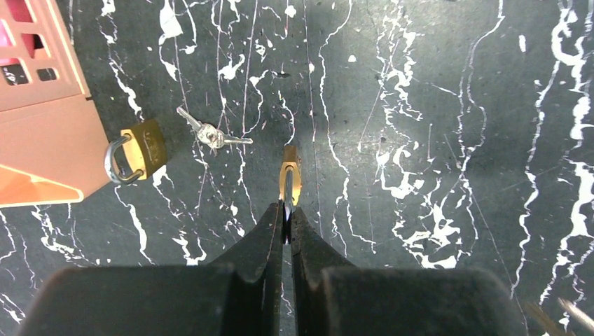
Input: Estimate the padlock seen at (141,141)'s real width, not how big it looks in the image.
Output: about 4 centimetres
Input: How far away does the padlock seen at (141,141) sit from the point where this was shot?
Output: about 20 centimetres
